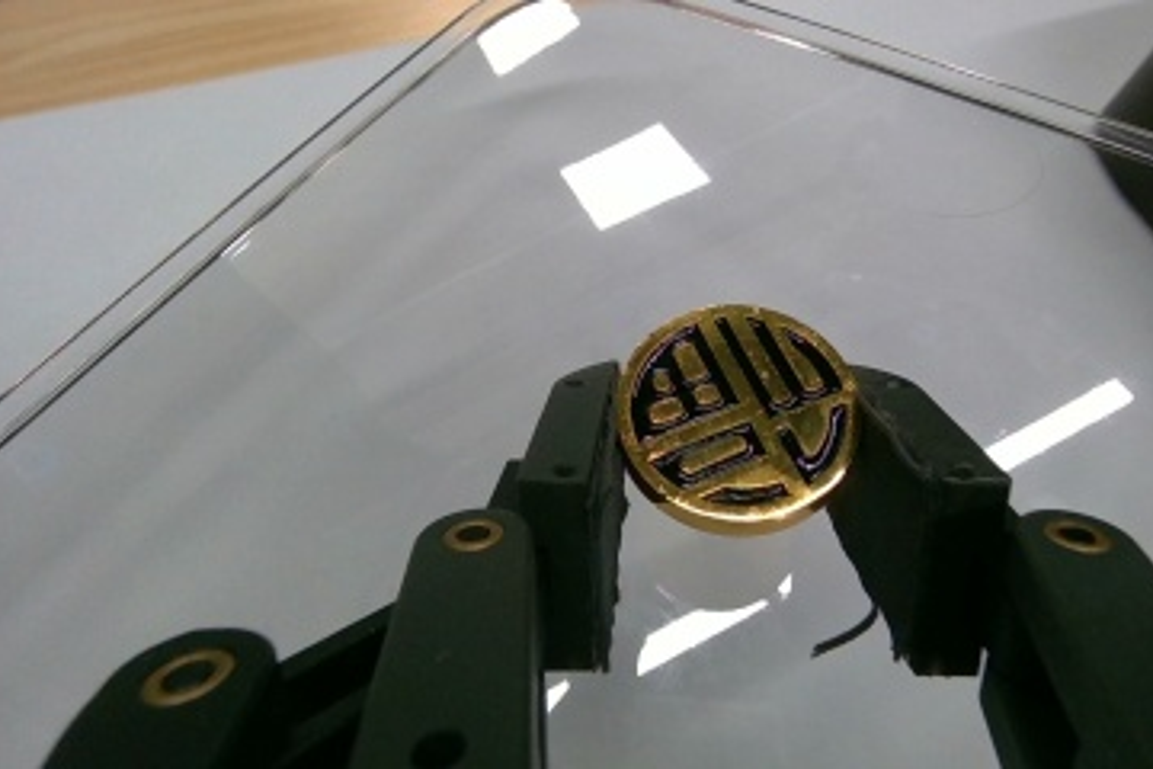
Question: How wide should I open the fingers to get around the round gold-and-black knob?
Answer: ~3.2 cm

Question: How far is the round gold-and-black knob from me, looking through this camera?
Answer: ~9.4 cm

